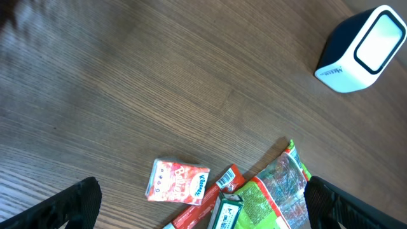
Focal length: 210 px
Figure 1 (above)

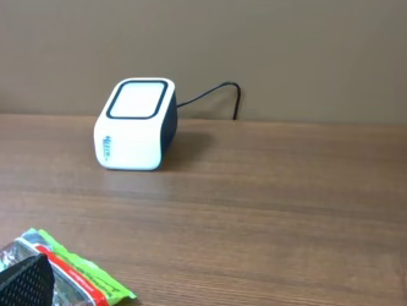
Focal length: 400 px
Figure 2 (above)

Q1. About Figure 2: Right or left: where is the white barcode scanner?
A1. left

